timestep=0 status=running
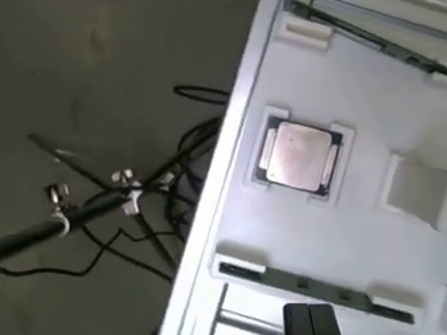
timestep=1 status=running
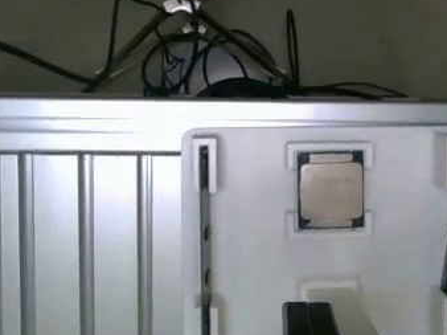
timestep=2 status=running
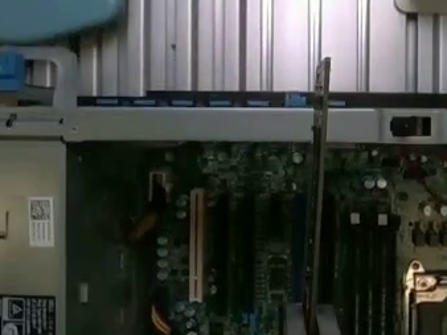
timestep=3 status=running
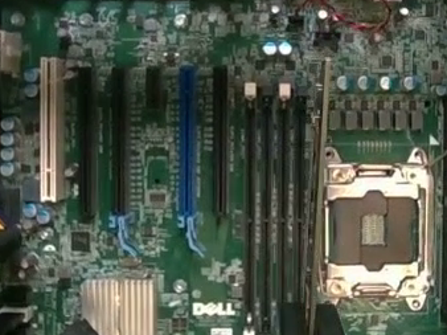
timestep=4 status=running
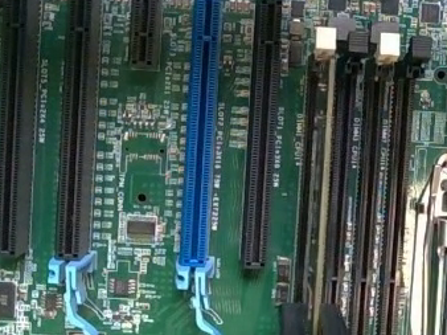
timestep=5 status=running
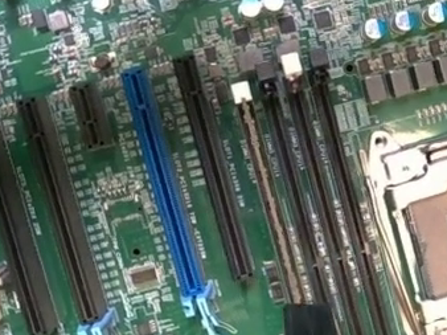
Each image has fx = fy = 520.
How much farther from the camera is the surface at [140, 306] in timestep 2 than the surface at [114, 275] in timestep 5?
7.6 inches

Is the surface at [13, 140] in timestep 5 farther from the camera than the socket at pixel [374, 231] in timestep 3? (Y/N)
N

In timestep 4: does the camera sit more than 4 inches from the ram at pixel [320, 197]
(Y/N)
Y

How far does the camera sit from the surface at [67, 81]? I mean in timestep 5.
8.3 inches

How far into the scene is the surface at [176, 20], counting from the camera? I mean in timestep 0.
49.0 inches

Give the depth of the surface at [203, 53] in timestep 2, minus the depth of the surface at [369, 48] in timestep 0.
2.6 inches

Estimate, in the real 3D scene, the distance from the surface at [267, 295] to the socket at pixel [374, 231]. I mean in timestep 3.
3.1 inches

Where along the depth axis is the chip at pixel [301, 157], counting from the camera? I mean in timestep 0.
13.9 inches

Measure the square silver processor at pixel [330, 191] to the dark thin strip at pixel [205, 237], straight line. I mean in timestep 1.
3.5 inches

